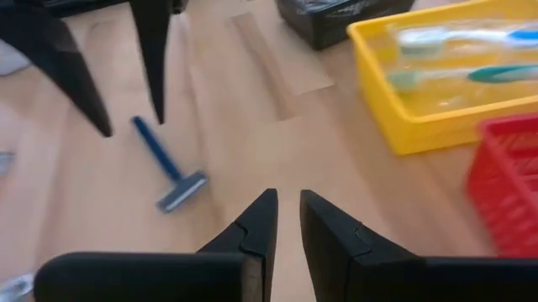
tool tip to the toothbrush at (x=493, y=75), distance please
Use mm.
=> Close to 192 mm.
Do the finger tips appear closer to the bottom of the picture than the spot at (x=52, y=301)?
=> No.
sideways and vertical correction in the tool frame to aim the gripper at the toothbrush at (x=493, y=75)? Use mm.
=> It's 154 mm right and 40 mm up.
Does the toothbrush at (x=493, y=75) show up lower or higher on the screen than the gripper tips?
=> The toothbrush at (x=493, y=75) is higher in the photo.
